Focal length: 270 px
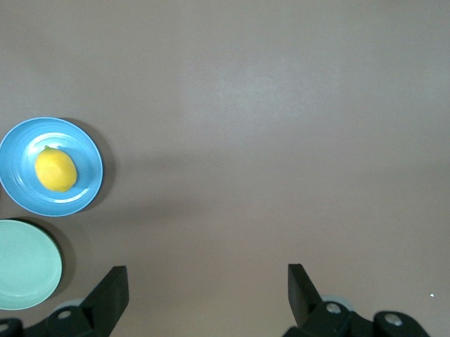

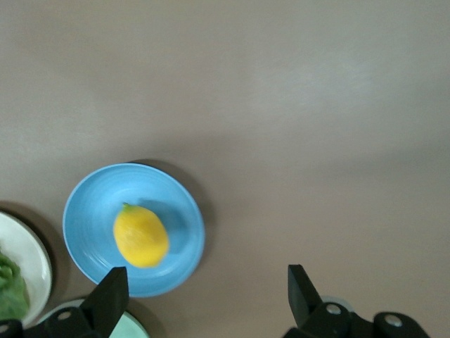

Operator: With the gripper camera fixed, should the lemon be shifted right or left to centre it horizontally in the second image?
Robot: Right
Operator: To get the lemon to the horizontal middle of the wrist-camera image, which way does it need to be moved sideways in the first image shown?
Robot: Right
